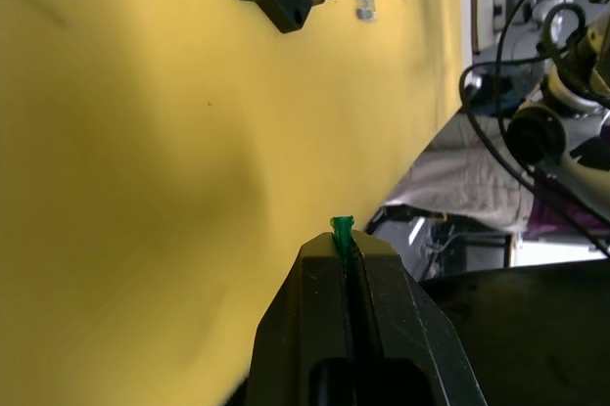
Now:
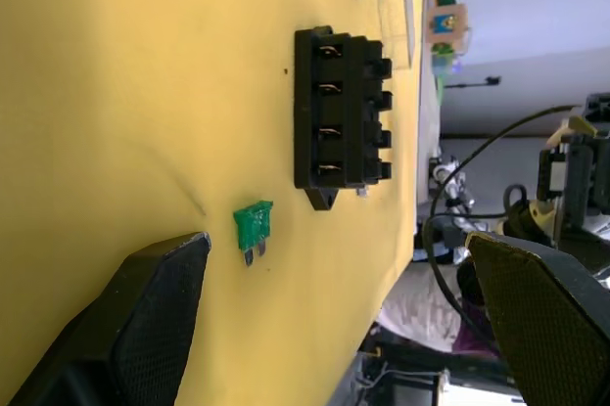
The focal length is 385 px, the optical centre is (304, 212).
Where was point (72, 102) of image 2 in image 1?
out of view
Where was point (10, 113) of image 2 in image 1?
out of view
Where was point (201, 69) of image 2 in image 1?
out of view
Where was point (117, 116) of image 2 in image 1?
out of view
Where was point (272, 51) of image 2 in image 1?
out of view
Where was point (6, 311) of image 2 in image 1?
out of view
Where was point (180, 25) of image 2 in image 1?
out of view
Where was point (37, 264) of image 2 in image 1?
out of view
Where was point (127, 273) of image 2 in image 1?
on the gripper
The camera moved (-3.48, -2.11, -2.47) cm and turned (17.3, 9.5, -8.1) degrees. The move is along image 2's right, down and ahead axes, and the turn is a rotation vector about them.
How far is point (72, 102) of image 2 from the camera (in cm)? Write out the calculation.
Same point in image 1: out of view, so can't triangulate
Estimated depth ≈ 7.2 cm
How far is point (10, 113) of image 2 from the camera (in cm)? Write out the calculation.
Same point in image 1: out of view, so can't triangulate
Estimated depth ≈ 6.2 cm
